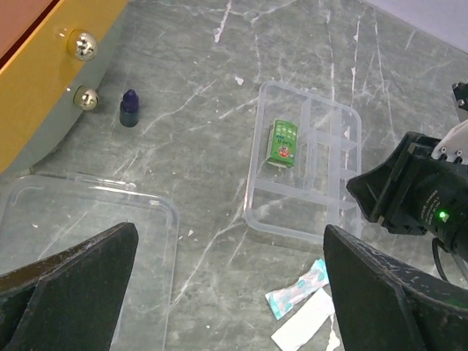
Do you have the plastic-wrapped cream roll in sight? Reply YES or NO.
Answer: NO
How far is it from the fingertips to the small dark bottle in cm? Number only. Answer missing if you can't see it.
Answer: 26.9
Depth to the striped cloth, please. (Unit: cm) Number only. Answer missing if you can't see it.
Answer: missing
